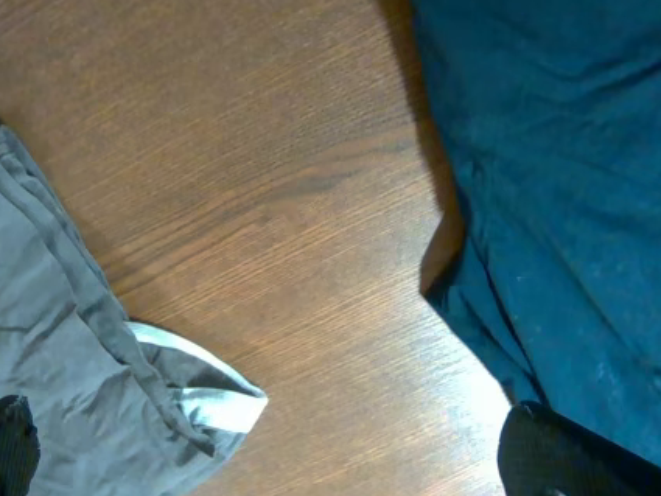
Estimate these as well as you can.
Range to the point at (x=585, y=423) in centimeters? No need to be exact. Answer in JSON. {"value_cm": 35}
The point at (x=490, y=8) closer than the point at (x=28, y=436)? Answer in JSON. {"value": false}
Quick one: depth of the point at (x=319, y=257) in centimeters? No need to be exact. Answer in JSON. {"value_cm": 32}
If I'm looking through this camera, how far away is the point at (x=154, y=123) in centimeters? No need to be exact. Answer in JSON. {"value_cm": 30}
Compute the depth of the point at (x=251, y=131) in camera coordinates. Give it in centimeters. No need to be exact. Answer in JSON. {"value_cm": 30}
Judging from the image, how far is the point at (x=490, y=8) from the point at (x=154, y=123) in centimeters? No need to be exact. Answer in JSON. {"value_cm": 20}
